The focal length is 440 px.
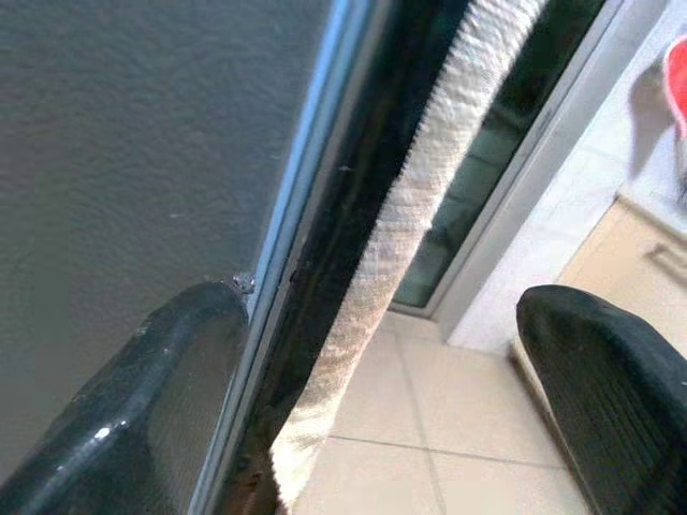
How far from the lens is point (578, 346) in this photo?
77mm

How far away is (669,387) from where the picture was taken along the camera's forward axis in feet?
0.197

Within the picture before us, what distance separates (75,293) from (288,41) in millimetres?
80

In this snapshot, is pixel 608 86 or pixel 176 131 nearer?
pixel 176 131

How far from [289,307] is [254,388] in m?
0.038

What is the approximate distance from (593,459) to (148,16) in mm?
109

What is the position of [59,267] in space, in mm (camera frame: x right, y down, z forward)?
(-68, 2, 103)

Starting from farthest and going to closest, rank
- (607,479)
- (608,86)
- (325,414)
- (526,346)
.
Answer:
(608,86)
(325,414)
(526,346)
(607,479)

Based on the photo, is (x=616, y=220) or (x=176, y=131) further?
(x=616, y=220)

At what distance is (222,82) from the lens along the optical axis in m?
0.082

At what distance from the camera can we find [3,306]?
109 millimetres

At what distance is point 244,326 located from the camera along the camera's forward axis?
0.309 feet

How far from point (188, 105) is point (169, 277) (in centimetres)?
4.3

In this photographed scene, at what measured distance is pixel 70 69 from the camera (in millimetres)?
80

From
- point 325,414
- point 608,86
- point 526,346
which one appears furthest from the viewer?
point 608,86

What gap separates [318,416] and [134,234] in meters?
0.099

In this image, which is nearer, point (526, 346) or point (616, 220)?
point (526, 346)

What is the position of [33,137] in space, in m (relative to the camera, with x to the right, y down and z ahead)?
(-0.063, -0.025, 0.086)

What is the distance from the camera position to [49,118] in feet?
0.277

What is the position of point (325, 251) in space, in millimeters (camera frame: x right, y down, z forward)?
(-5, -2, 111)

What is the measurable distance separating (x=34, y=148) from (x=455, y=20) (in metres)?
0.088

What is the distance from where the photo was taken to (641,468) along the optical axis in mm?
62

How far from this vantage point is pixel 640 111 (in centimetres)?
106.5
